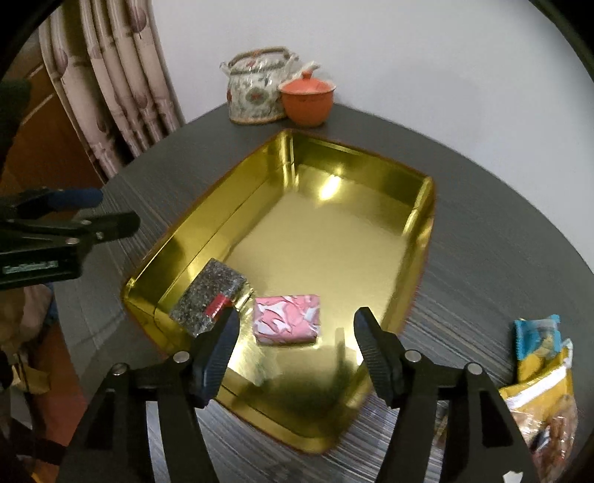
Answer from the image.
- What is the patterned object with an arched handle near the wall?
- A teapot
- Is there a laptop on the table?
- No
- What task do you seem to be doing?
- Moving small packaged items into or out of a tray
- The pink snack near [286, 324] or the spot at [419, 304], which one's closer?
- the pink snack near [286, 324]
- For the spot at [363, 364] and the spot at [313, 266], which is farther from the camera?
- the spot at [313, 266]
